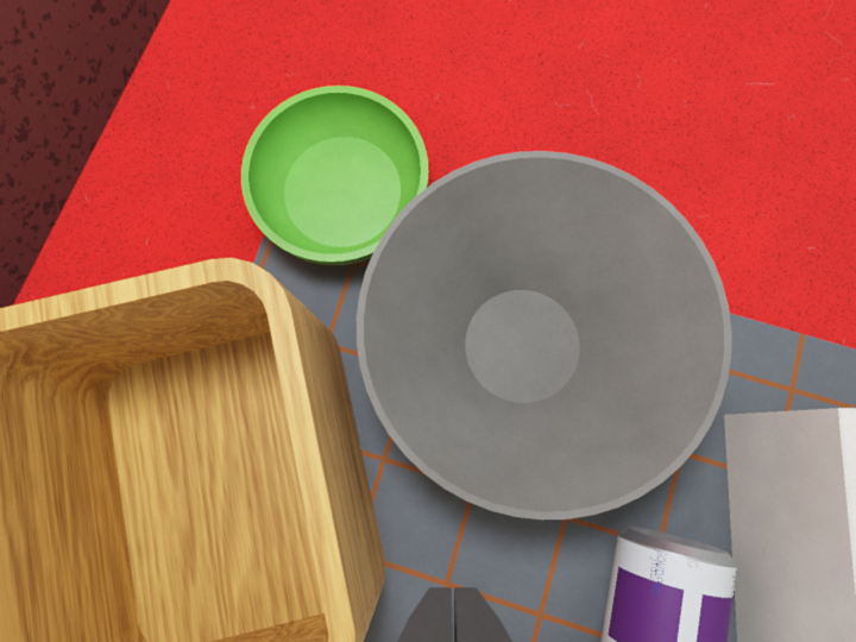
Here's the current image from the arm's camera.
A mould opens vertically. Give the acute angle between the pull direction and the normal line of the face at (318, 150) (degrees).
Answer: 2°
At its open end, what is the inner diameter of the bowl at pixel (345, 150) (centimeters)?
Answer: 9.2 cm
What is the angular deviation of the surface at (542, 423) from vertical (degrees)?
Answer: 39°
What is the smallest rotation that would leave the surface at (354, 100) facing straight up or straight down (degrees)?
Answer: 83°
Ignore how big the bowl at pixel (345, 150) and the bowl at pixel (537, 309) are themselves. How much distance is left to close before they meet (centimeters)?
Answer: 1.9 cm
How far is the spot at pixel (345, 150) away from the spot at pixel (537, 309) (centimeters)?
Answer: 14.5 cm
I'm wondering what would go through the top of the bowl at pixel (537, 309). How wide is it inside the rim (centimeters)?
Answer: 16.1 cm
